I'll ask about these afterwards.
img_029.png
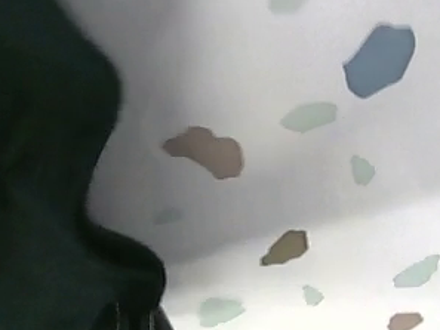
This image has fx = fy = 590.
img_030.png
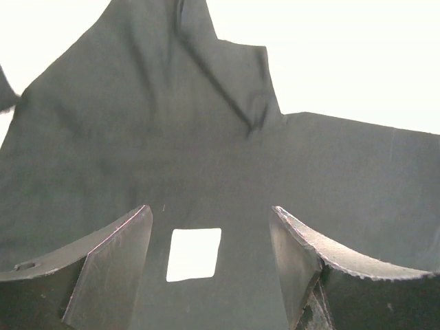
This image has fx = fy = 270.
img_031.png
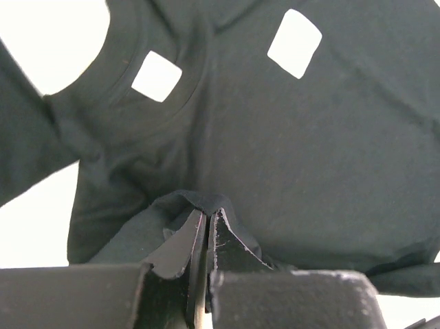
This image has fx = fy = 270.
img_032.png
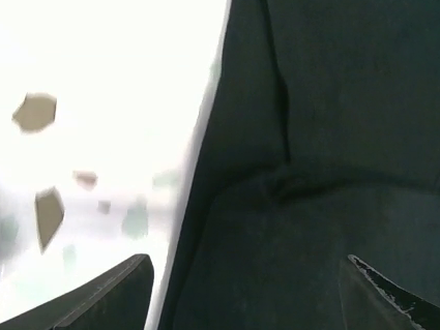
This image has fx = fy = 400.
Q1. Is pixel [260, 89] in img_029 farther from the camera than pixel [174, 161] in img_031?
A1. No.

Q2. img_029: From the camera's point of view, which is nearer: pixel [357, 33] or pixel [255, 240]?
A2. Pixel [357, 33].

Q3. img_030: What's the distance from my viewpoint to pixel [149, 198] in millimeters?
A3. 236 mm.

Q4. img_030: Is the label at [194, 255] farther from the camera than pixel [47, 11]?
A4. Yes.

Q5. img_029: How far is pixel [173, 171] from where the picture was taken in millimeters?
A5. 142 mm.

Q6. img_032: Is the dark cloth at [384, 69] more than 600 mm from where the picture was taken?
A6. No.

